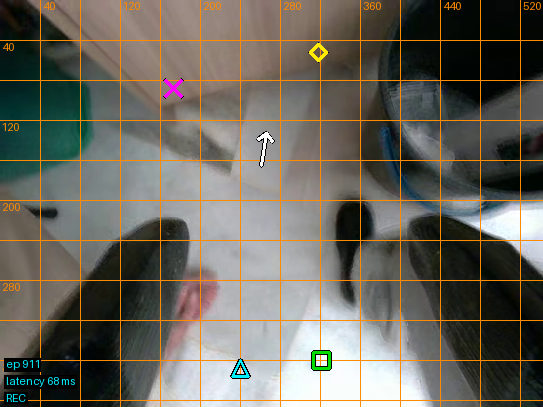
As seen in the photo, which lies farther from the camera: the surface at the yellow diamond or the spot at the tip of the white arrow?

the spot at the tip of the white arrow

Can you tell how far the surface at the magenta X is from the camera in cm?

around 55.7 cm

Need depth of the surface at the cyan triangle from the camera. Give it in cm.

around 61.7 cm

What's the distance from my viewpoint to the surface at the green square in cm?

around 61.0 cm

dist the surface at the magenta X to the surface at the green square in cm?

around 53.2 cm

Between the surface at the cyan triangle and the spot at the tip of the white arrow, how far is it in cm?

around 43.9 cm

